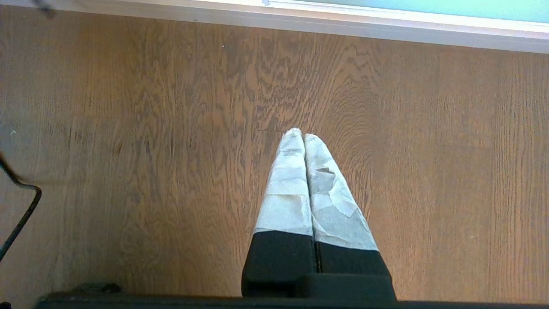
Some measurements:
<question>Distance of point <459, 15> from camera < 100cm? Reply YES or NO.</question>
<answer>YES.</answer>
<question>What's the distance from my viewpoint to point <524, 242>, in centimetres? Answer in a sentence.</question>
<answer>Its depth is about 59.7cm.</answer>
<question>Calculate the distance from point <58, 58> to point <490, 213>. Give it in centimetres. Tell me briefly.</question>
<answer>About 97.4cm.</answer>
<question>Estimate the true distance between point <210, 178> and point <27, 127>. Give it in centimetres. Answer in a sentence.</question>
<answer>That's roughly 39.4cm.</answer>
<question>Distance of point <490, 213> from the lens, in centimetres? Answer in a sentence.</question>
<answer>That's 59.3cm.</answer>
<question>Estimate depth: point <210, 178>. Give it in centimetres. Answer in a sentence.</question>
<answer>I'd estimate 57.3cm.</answer>
